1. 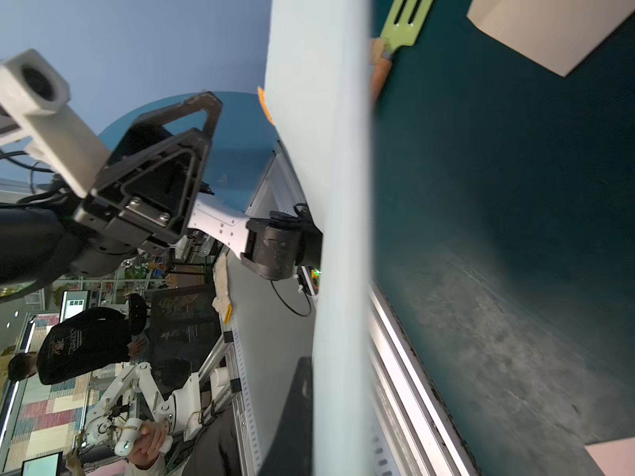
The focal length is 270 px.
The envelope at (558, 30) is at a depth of 24.5 centimetres.
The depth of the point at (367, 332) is 6.7 centimetres.
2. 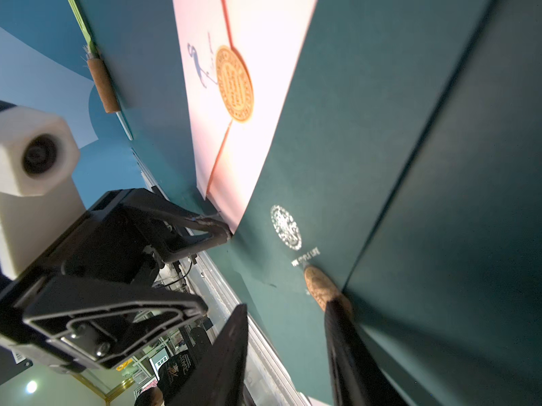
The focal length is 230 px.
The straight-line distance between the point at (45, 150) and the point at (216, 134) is 9.0 centimetres.
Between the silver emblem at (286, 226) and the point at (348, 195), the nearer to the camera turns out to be the point at (348, 195).
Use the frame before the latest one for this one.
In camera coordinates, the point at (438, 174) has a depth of 32.7 centimetres.
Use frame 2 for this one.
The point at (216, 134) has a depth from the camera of 12.4 centimetres.
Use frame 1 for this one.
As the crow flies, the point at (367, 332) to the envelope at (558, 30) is 33.7 centimetres.
